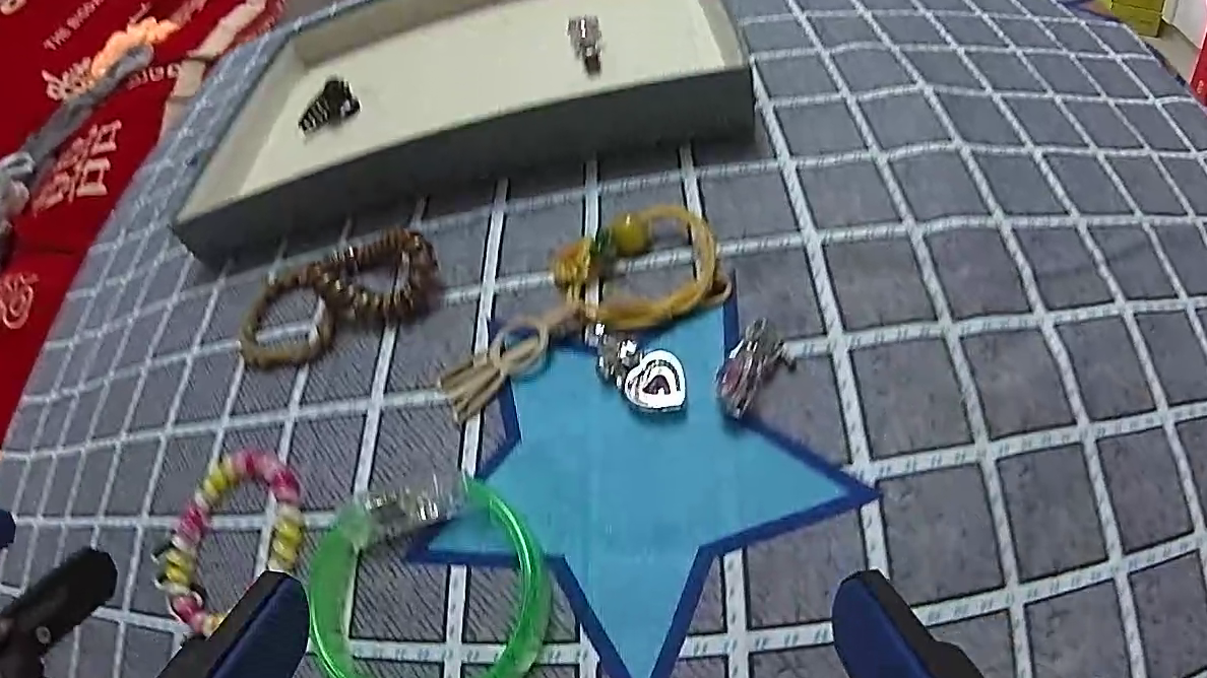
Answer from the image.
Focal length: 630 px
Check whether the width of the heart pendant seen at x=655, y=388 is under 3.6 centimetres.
Yep
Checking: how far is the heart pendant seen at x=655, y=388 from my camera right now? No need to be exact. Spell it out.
Nineteen centimetres
